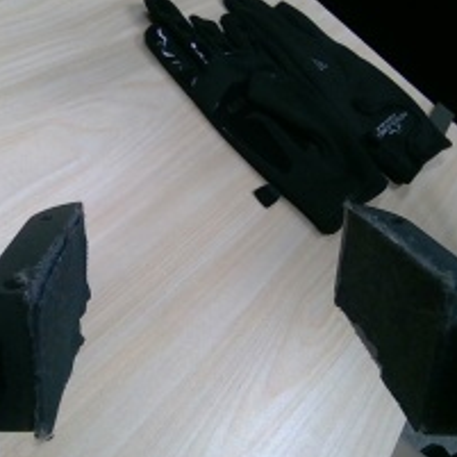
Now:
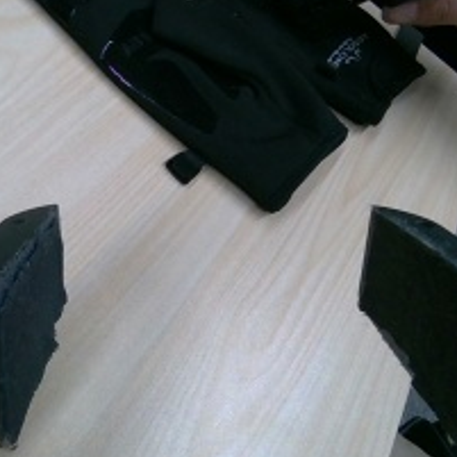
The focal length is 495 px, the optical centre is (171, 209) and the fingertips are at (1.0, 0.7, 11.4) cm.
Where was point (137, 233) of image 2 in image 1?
[230, 240]
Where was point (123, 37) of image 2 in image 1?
[228, 100]
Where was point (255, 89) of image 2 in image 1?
[319, 145]
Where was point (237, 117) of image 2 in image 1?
[305, 163]
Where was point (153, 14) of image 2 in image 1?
[248, 86]
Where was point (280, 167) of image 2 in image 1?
[335, 201]
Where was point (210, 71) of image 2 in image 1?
[286, 129]
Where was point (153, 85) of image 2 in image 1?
[247, 135]
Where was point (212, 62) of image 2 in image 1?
[288, 123]
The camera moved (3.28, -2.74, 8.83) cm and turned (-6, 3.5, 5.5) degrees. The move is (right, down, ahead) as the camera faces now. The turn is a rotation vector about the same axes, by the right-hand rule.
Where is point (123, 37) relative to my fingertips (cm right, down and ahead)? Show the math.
Match in image 1: (228, 100)
Lens distortion: small
Without the rotation = (228, 100) rotated by (6, -3.5, -5.5) degrees = (185, 41)
Disparity in x = 185 - 123 = 62 px
Pixels from centre = 185 - 171 = 14 px
Depth = (focal length · move right - pixels from centre · move ahead) / disparity = (495 · 3.28 - 14 · 8.83) / 62 = (1623.6 - 123.62) / 62 = 1499.98 / 62 = 24.2 cm
Right of the camera = (x - centre x) · depth / focal length = (123 - 171) · 24.2 / 495 = -2.3 cm
Down from the camera = (y - centre y) · depth / focal length = (37 - 209) · 24.2 / 495 = -8.4 cm
From the fingertips = (right, down, depth) - fingertips = (-2.3, -8.4, 24.2) - (1.0, 0.7, 11.4) = (-3.3, -9.1, 12.8) cm
Would closing now pinch that exact spot? no
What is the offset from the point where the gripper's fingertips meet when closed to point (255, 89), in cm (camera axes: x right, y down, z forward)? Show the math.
Match in image 1: (319, 145)
Lens distortion: small
Without the rotation = (319, 145) rotated by (6, -3.5, -5.5) degrees = (280, 80)
Disparity in x = 280 - 255 = 25 px
Pixels from centre = 280 - 171 = 109 px
Depth = (focal length · move right - pixels from centre · move ahead) / disparity = (495 · 3.28 - 109 · 8.83) / 25 = (1623.6 - 962.47) / 25 = 661.13 / 25 = 26.4 cm
Right of the camera = (x - centre x) · depth / focal length = (255 - 171) · 26.4 / 495 = 4.5 cm
Down from the camera = (y - centre y) · depth / focal length = (89 - 209) · 26.4 / 495 = -6.4 cm
From the fingertips = (right, down, depth) - fingertips = (4.5, -6.4, 26.4) - (1.0, 0.7, 11.4) = (3.5, -7.1, 15.0) cm
Would closing now pinch that exact spot? no
